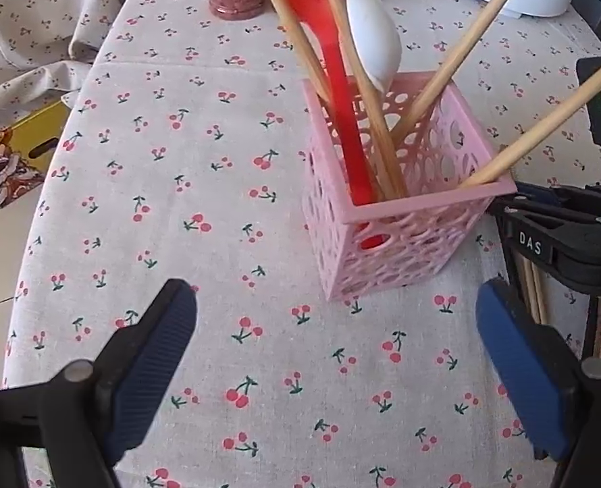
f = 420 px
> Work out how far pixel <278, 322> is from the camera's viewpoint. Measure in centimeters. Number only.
22.9
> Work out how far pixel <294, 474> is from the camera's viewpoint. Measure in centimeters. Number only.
19.0
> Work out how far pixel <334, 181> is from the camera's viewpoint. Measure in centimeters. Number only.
15.2
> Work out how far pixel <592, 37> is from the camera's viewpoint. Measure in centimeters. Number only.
39.6
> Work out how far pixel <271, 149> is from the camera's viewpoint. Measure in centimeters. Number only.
28.3
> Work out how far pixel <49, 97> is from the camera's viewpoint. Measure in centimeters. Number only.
51.7
